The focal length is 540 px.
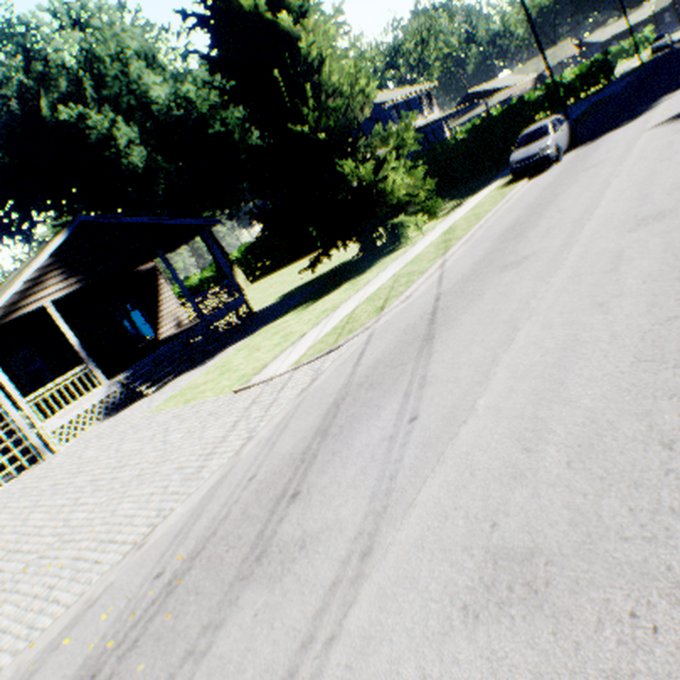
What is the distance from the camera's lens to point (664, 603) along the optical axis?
122 inches

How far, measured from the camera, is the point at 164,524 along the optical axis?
8.33 metres

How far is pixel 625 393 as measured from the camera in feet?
16.8

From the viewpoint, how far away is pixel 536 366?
661 cm

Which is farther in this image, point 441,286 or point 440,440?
point 441,286

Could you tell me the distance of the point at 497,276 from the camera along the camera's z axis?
36.2 feet

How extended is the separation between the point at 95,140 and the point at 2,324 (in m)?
17.1

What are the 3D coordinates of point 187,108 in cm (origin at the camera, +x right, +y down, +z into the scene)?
(-906, -1402, 3362)

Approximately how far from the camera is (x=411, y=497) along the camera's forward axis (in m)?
5.51

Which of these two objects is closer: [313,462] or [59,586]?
[313,462]

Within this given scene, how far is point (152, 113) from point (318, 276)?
55.1 ft

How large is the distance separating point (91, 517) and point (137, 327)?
23.0 metres

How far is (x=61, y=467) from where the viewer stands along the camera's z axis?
54.4ft

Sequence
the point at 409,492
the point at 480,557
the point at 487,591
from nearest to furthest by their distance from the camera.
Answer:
the point at 487,591 → the point at 480,557 → the point at 409,492

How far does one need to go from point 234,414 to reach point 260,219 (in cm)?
1369

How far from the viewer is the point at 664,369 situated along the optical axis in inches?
202

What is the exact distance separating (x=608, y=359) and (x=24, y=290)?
19.3 m

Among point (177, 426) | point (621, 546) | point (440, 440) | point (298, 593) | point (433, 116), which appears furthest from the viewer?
point (433, 116)

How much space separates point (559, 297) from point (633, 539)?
5281 mm

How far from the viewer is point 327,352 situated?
12.4 m

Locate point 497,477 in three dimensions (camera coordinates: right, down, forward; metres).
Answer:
(1.52, 1.32, 5.04)

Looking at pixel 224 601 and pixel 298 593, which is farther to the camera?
pixel 224 601

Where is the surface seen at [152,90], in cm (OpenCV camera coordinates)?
(-1174, -1588, 3547)
